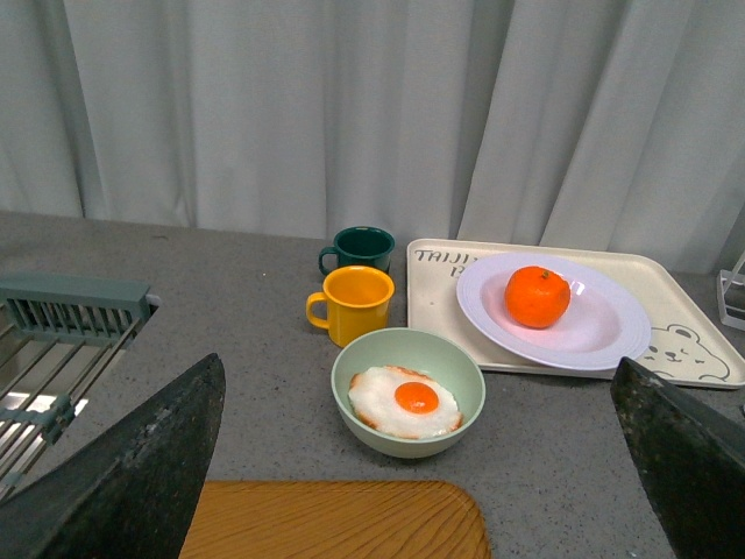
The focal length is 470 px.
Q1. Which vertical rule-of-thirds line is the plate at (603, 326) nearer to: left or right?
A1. Right

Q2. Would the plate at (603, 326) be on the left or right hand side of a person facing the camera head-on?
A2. Left

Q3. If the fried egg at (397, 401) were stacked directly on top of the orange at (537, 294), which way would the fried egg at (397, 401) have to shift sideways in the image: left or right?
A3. Right

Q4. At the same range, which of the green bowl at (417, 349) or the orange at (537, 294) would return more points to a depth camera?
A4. The green bowl

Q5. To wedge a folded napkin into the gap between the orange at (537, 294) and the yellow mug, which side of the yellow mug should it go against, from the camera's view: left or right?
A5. Right

